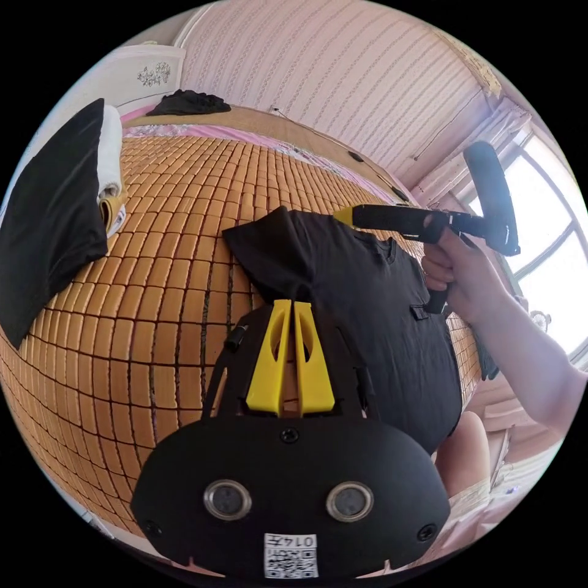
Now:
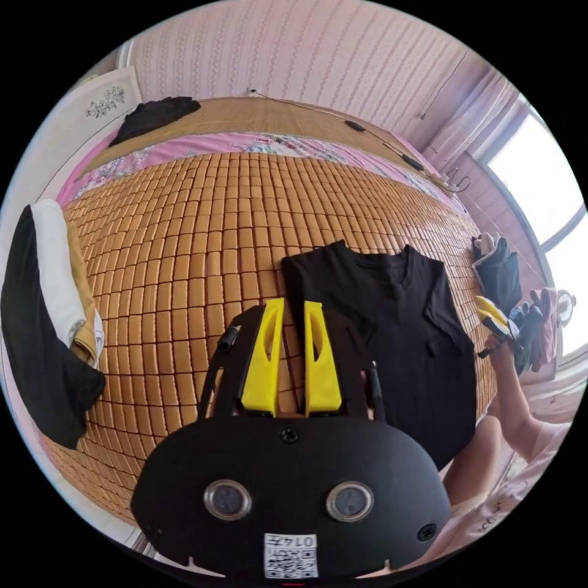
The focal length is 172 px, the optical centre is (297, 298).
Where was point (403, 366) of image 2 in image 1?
[394, 316]
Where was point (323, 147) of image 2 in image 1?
[330, 164]
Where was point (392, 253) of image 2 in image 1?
[379, 240]
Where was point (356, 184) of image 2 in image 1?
[353, 193]
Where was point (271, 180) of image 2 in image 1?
[291, 172]
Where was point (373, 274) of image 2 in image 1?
[365, 245]
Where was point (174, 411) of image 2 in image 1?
[176, 296]
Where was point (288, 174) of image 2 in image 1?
[304, 174]
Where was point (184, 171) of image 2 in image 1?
[224, 147]
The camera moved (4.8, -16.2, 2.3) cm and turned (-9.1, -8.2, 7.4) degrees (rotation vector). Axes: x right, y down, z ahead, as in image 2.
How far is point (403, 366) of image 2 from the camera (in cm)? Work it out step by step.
In image 1: (394, 316)
Lens distortion: too large to triangulate
Depth ~ 26.1 cm
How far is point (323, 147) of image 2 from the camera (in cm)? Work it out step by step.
In image 1: (330, 164)
Lens distortion: too large to triangulate
Depth ~ 48.9 cm
